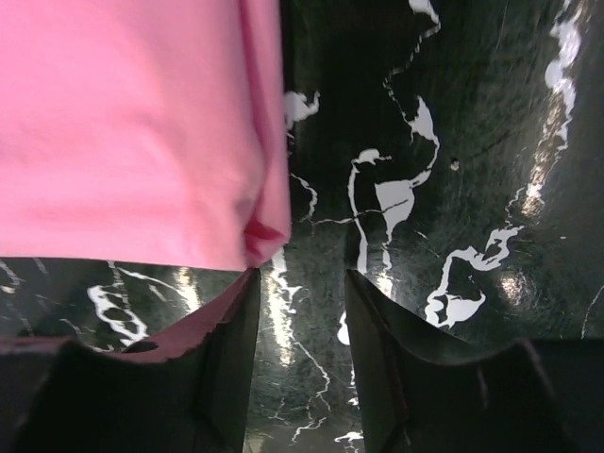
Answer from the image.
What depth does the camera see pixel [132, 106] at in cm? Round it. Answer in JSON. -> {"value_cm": 11}
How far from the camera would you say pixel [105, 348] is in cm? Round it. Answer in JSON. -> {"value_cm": 22}
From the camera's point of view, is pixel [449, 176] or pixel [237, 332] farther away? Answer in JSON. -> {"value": "pixel [449, 176]"}
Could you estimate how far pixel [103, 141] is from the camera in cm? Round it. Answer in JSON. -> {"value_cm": 11}
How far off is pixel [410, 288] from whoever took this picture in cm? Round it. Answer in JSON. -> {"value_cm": 16}
